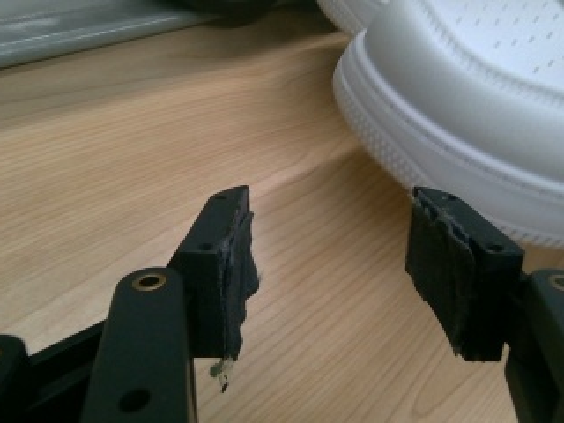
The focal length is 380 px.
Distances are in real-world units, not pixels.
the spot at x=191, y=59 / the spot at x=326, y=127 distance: 3.6 inches
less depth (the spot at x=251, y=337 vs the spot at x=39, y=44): the spot at x=251, y=337
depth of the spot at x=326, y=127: 9.2 inches
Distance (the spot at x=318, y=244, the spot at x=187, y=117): 3.8 inches
